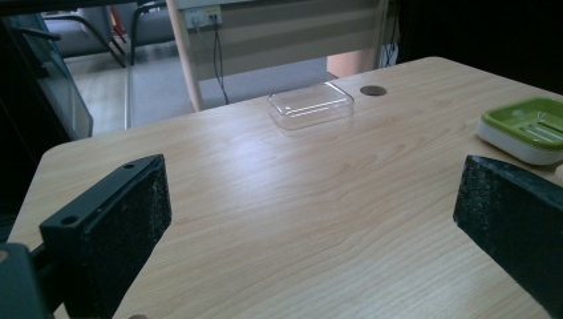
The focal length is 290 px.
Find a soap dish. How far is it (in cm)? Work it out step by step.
Pixel: (315, 104)
Edge pixels: (271, 114), (350, 96)
Span in pixels = sqrt((350 - 271)^2 + (114 - 96)^2) = 81 px
Actual span ≈ 13.4 cm
Distance = focal length * actual span / span in pixels = 290 * 13.4 / 81 = 48.0 cm
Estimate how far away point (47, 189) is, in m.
0.36
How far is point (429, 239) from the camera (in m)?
0.27
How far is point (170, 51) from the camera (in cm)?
318.6
